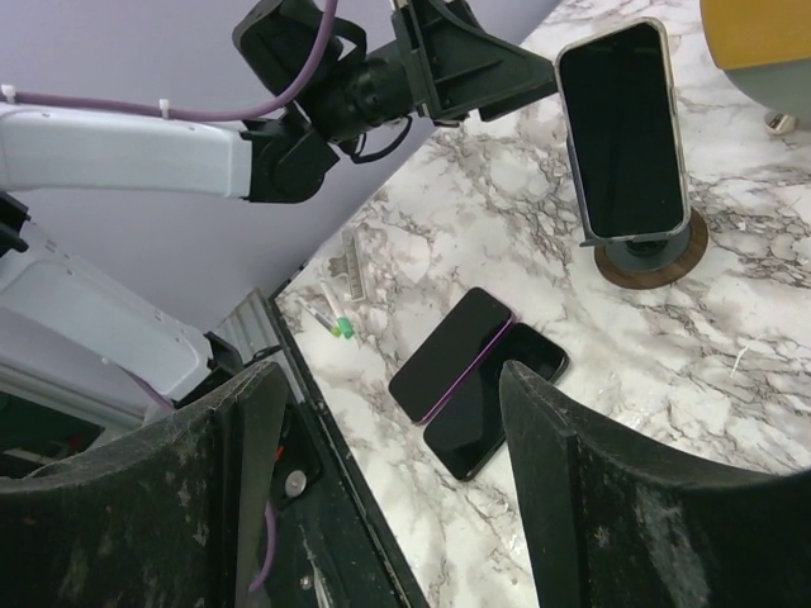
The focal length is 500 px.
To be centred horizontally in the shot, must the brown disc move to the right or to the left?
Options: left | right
left
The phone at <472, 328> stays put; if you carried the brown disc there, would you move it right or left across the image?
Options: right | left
left
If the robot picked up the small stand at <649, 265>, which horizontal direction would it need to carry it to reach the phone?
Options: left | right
left
